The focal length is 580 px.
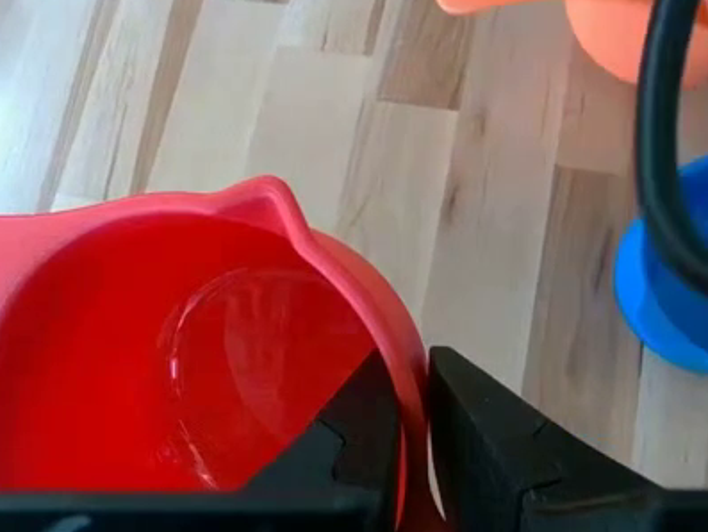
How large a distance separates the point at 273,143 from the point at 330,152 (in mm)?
27

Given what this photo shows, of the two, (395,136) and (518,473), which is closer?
(518,473)

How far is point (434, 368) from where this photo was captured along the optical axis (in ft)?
0.309

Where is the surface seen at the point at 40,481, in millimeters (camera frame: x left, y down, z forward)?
(58, 40, 107)

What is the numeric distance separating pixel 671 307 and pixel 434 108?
12.9 centimetres

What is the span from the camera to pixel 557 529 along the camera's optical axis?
5.1 centimetres

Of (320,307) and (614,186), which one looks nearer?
(320,307)

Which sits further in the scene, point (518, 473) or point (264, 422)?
point (264, 422)

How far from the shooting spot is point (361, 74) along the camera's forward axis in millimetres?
268

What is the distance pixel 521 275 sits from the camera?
0.776 ft

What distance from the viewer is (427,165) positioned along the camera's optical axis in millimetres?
253

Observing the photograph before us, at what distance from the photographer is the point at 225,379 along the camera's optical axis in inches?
4.97

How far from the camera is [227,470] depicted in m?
0.124

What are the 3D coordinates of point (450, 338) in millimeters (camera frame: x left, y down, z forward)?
(-39, 29, 235)

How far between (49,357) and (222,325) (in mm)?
34

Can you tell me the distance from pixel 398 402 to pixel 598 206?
190 millimetres

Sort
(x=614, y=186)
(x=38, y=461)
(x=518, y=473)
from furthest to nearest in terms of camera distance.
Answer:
1. (x=614, y=186)
2. (x=38, y=461)
3. (x=518, y=473)

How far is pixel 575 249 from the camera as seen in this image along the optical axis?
23.6 cm

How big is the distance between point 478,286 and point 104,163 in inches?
7.17

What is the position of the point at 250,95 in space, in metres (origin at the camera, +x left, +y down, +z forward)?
(0.048, -0.080, 0.273)

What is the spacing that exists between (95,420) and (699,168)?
0.639 feet

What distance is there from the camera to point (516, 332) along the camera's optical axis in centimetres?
23.2

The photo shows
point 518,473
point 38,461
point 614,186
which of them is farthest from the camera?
point 614,186
